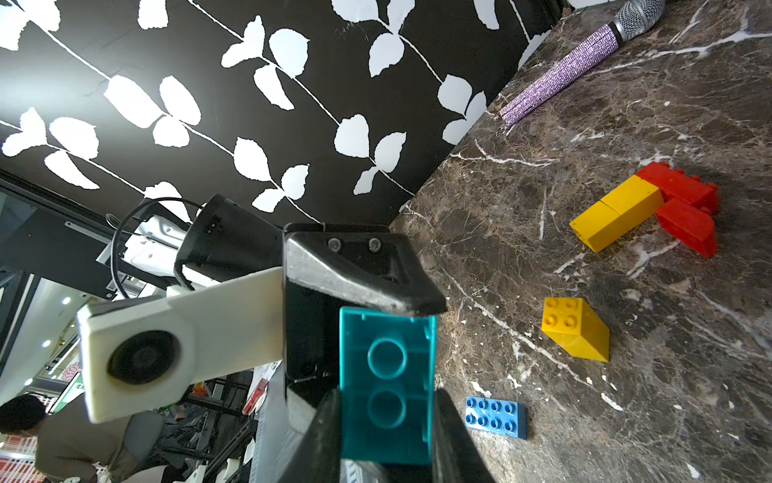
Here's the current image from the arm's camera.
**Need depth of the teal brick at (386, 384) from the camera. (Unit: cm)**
9.0 cm.

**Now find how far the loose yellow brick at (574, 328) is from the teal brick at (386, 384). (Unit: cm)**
22.2 cm.

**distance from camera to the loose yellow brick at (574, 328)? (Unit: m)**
0.235 m.

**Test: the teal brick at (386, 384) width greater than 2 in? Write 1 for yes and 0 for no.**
0

